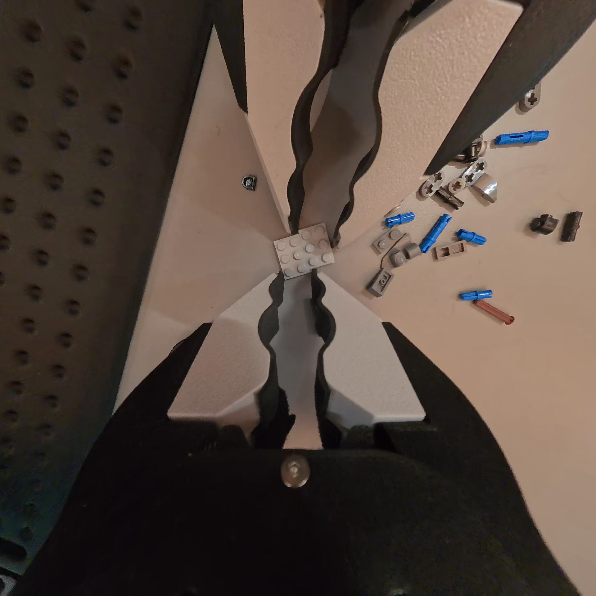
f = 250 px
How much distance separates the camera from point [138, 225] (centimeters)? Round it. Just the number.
14
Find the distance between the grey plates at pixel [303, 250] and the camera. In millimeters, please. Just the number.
150
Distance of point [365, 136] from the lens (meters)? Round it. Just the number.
0.14
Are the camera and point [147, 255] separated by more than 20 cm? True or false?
false
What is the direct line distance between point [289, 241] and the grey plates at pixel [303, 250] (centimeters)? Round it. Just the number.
1
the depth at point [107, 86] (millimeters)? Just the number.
126
